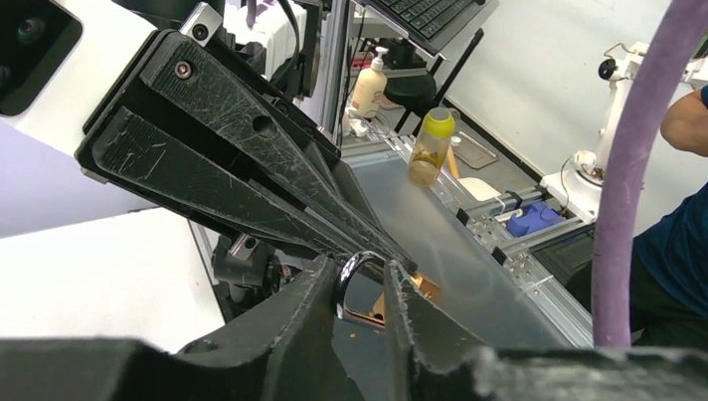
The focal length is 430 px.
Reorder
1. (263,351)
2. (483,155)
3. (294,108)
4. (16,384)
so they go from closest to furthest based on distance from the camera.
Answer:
(16,384) < (263,351) < (294,108) < (483,155)

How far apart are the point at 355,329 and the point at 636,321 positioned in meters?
0.711

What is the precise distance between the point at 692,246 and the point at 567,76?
1581mm

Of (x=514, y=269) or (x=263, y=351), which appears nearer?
(x=263, y=351)

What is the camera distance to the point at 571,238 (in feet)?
2.975

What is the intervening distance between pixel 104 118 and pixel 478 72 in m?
2.865

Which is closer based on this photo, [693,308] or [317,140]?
[317,140]

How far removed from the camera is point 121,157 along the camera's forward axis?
15.6cm

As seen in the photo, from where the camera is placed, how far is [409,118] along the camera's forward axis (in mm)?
1860

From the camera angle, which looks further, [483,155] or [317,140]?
[483,155]

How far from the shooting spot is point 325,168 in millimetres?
195

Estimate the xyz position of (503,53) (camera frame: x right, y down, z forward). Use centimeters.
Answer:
(89.6, -87.8, 255.6)

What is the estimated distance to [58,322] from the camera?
0.603 meters

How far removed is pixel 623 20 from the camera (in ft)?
6.390

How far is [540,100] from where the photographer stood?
95.68 inches

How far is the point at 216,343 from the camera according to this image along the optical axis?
7.6 centimetres

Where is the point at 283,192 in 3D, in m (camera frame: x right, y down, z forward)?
(-0.027, -0.003, 0.172)

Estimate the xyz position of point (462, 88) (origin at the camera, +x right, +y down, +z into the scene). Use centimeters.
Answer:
(74.2, -76.1, 291.5)

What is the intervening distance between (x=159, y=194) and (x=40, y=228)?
2.488 feet

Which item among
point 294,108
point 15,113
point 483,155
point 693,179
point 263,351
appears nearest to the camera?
point 263,351

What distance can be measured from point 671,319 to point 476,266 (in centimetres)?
50.3

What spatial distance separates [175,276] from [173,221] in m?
0.126

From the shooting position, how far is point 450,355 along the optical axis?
0.221 feet
